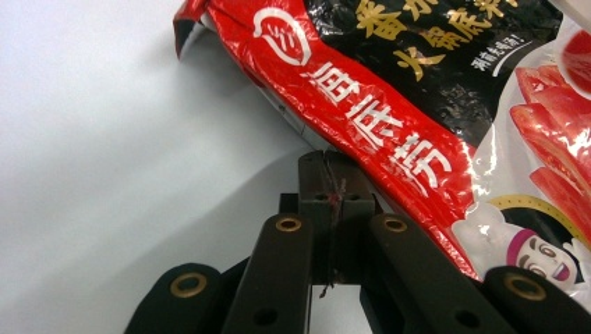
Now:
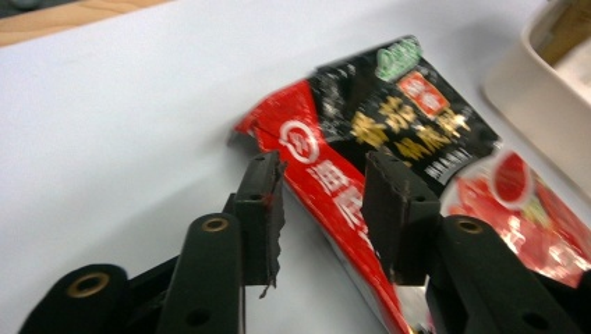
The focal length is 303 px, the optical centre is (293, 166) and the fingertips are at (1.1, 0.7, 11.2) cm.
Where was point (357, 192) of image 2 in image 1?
[376, 103]
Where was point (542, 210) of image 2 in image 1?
out of view
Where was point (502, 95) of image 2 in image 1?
out of view
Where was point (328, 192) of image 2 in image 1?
[334, 103]
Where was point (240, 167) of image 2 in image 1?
[206, 87]
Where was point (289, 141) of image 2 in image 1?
[267, 35]
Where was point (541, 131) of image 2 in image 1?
out of view
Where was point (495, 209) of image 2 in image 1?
[575, 103]
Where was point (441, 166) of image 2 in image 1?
[491, 56]
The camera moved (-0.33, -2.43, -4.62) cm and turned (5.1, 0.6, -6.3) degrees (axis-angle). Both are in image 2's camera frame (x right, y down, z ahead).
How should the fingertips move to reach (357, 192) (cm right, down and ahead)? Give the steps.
In image 1: (376, 103)
Lens distortion: small
Corrected for the turn = (376, 103) rotated by (-5.1, -0.6, 6.3) degrees = (376, 140)
Parallax in y = 140 - 192 = -52 px
Pixels from centre = 140 - 166 = -26 px
Depth = (focal length * move down - pixels from centre * move ahead) / parallax = (303 * (-2.43) - (-26) * (-4.62)) / (-52) = (-736.29 - 120.12) / (-52) = -856.41 / (-52) = 16.5 cm
Right of the camera = (x - centre x) * depth / focal length = (357 - 293) * 16.5 / 303 = 3.5 cm
Down from the camera = (y - centre y) * depth / focal length = (192 - 166) * 16.5 / 303 = 1.4 cm
Offset = (right, down, depth) - fingertips = (3.5, 1.4, 16.5) - (1.1, 0.7, 11.2) = (2.4, 0.7, 5.3) cm
Between the fingers? no
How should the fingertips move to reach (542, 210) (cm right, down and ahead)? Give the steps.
In image 1: out of view, so can't triangulate
Estimated depth ~ 16.1 cm
Right of the camera ~ 13.4 cm
Down from the camera ~ 2.4 cm
Offset = (right, down, depth) - fingertips = (13.4, 2.4, 16.1) - (1.1, 0.7, 11.2) = (12.3, 1.7, 4.9) cm
Between the fingers? no
